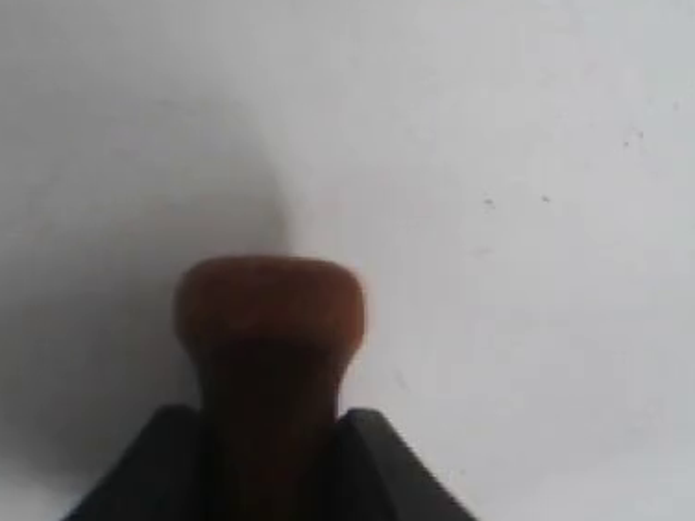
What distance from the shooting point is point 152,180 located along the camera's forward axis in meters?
0.12

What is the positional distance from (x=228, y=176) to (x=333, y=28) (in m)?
0.03

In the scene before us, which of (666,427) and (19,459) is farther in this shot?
(666,427)

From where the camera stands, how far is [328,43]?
5.14 inches

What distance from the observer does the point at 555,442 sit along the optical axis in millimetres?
139

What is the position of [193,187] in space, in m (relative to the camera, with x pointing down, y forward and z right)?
(-0.010, 0.123, -0.021)

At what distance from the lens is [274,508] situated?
0.11 meters

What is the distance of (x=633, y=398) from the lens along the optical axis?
14.4 cm

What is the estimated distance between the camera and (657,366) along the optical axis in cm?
14.5

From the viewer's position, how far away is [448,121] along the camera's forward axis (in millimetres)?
136

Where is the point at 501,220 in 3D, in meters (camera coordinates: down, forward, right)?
(-0.006, 0.138, 0.023)

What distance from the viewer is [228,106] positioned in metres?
0.12

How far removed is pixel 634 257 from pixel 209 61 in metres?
0.07

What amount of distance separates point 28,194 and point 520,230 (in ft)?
0.23

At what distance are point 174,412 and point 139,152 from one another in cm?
3.6

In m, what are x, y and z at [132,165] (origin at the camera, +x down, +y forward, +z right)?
(-0.013, 0.121, -0.029)

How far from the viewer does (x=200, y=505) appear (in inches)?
4.11

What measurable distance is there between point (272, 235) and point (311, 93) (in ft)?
0.07

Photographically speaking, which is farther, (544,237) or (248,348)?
(544,237)

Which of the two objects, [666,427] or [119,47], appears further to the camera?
[666,427]

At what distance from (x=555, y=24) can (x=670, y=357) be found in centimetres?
5.4
